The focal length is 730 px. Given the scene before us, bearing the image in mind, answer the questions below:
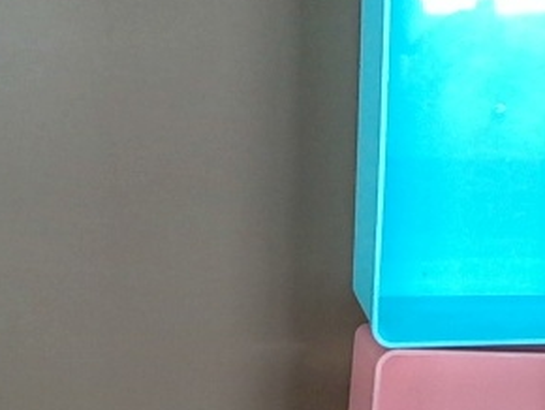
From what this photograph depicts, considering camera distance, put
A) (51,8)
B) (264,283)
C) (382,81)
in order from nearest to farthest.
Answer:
(382,81) → (51,8) → (264,283)

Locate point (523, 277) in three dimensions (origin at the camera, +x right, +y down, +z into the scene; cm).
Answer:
(20.2, 6.0, 61.3)

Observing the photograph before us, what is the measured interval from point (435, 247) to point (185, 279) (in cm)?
20.3

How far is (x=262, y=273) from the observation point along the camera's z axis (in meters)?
0.588

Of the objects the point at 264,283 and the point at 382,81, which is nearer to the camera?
the point at 382,81

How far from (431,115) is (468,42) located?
0.062 m

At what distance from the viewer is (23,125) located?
0.551 m

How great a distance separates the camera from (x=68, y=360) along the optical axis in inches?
22.71

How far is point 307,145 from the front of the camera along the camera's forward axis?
1.903ft

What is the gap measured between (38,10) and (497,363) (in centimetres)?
46.4

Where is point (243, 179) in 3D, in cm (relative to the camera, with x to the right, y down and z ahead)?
(-2.4, -2.0, 57.7)

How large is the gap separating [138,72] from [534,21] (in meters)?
0.307

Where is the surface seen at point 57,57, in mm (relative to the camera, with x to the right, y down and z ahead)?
(-165, -113, 548)

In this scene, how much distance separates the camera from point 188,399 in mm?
593

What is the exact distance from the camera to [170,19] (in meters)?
0.556

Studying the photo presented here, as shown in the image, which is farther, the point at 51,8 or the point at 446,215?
the point at 446,215

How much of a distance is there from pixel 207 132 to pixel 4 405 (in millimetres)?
280

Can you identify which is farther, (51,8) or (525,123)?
(525,123)

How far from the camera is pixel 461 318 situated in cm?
55.2

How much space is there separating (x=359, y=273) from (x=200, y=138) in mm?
161

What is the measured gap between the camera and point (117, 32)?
55.2 centimetres

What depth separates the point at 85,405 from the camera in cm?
58.3

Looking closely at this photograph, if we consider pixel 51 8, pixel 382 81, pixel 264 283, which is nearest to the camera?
pixel 382 81
